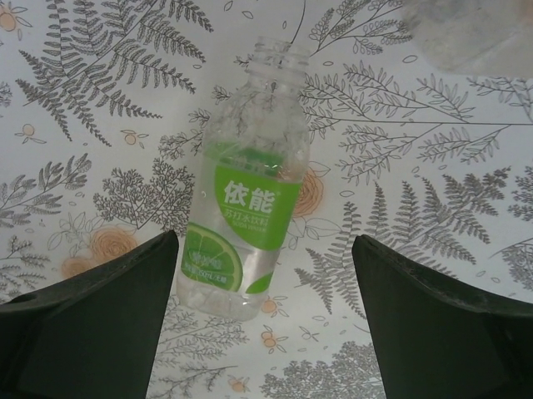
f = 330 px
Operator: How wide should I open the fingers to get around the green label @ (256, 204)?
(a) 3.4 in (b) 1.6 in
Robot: (b)
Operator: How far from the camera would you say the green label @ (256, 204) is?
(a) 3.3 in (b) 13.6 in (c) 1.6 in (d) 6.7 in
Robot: (d)
